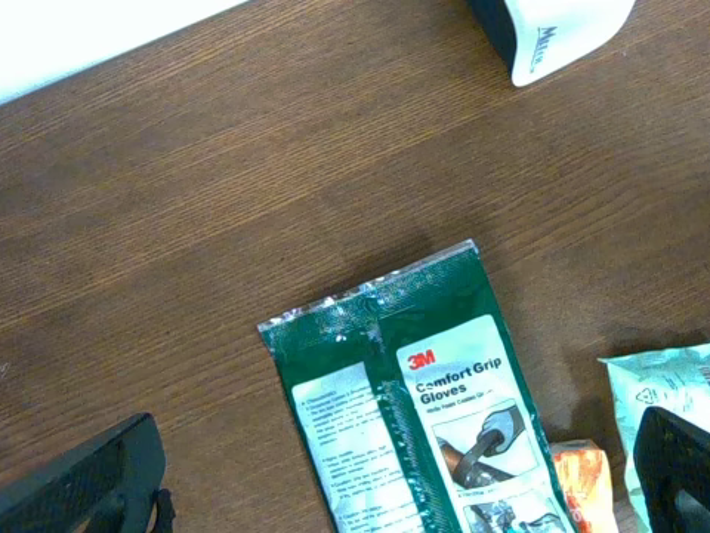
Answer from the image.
The surface at (477, 65) appears at a camera distance of 325 millimetres.
The surface at (672, 267) is at a depth of 293 millimetres.
The z-distance from the camera to the surface at (573, 433) is 285 millimetres.
The distance between the camera and the surface at (61, 446) comes out to 315 millimetres.
A straight line from the surface at (573, 433) to the surface at (672, 267) would be 125 millimetres long.
The distance from the camera to the surface at (645, 308) is 291 millimetres.
